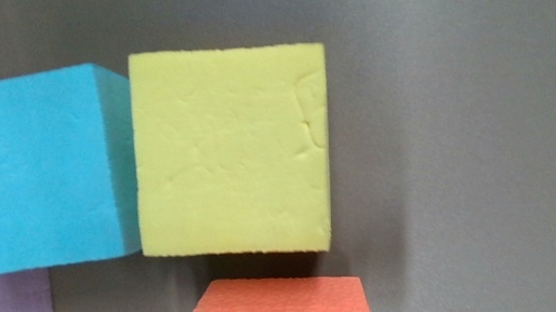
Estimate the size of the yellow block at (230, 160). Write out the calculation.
True span ≈ 6.0 cm
Endpoints: (226, 49), (235, 251)
Span in the image = √((235 - 226)² + (251 - 49)²) = 202 px
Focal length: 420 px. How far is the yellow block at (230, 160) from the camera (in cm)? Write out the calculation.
Distance = focal length · true span / span in the image = 420 · 6.0 / 202 = 12.5 cm
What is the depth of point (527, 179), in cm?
17.8
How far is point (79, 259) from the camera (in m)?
0.129
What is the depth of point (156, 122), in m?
0.125
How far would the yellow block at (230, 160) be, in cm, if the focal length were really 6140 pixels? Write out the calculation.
Distance = focal length · true span / span in the image = 6140 · 6.0 / 202 = 182.4 cm
